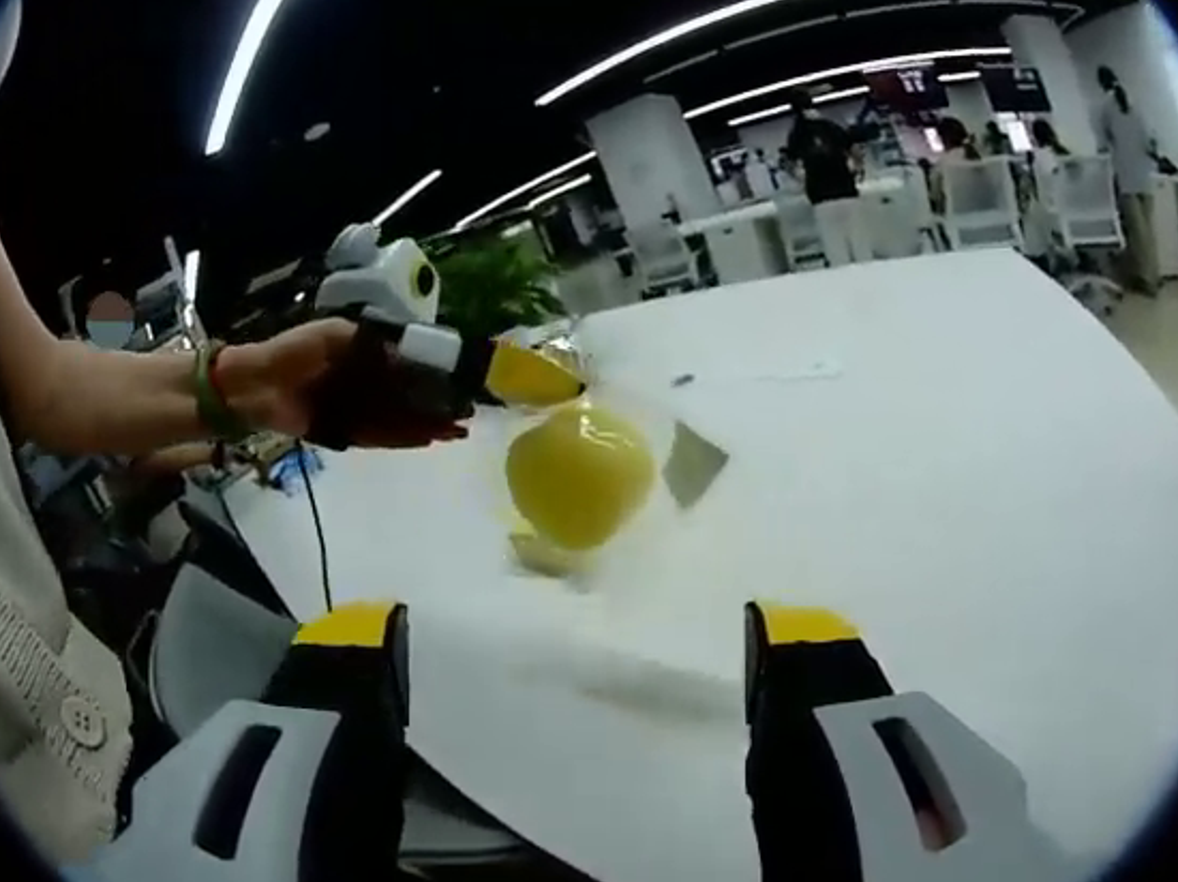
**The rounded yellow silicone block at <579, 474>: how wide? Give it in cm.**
8.0 cm

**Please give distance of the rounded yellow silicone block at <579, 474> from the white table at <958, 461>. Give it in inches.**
13.5 in

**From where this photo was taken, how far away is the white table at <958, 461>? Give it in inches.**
11.6 in

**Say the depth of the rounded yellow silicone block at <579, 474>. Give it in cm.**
24.0 cm

